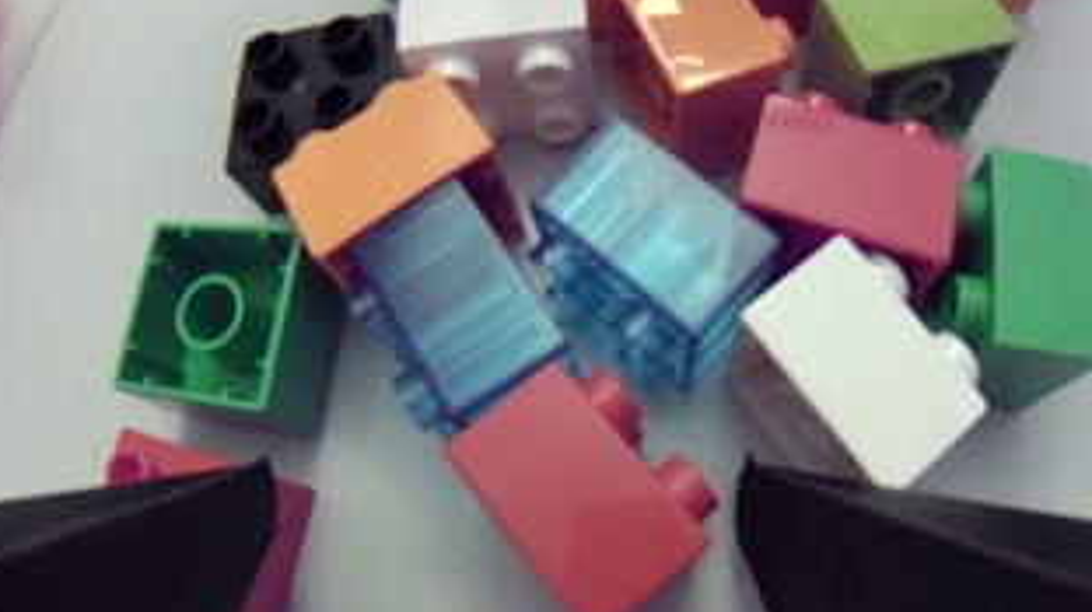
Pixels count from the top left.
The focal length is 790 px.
Let me know whether the red two-stud brick seen at (579,501) exceeds 3.8 cm in width. Answer yes or no.
no

Work out how long the red two-stud brick seen at (579,501) is.
3.1 cm

